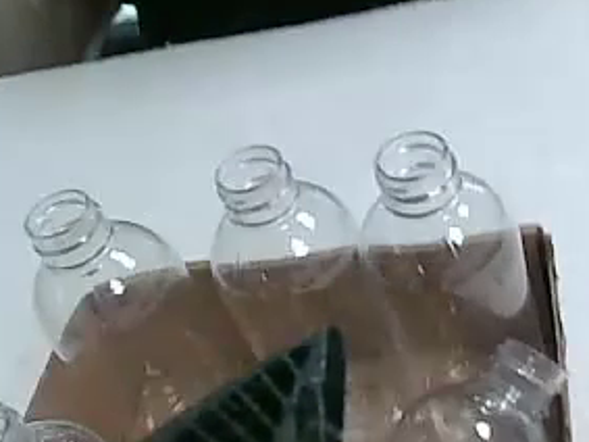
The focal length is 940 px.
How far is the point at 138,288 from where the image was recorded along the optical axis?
0.270m

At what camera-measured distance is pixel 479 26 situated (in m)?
0.481

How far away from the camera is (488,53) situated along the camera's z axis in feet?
1.514

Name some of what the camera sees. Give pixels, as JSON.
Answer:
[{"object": "tilted bottle", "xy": [490, 430]}]

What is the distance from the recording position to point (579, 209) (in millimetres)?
361

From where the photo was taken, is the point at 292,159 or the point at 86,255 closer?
the point at 86,255

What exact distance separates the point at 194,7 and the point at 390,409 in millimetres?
538

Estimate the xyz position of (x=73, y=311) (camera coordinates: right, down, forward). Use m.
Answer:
(-0.061, 0.025, 0.272)

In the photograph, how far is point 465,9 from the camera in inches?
19.58

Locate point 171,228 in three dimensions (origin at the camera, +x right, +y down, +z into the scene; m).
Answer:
(-0.055, 0.003, 0.435)

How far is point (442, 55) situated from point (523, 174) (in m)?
0.108

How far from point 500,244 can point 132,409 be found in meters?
0.138

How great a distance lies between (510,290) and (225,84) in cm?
28.2

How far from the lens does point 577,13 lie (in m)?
0.463

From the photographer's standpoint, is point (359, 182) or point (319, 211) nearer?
point (319, 211)

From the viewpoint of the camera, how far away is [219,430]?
0.111m

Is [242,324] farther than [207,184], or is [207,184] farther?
[207,184]

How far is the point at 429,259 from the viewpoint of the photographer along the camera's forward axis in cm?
25.4
